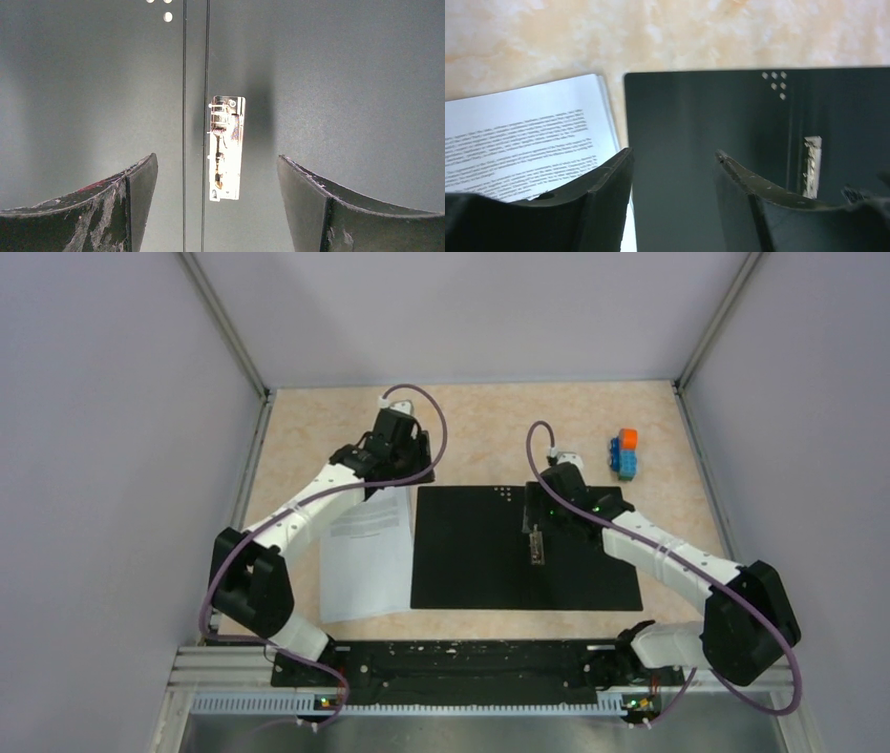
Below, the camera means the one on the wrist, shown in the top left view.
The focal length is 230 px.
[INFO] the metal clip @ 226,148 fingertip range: 0.067 m
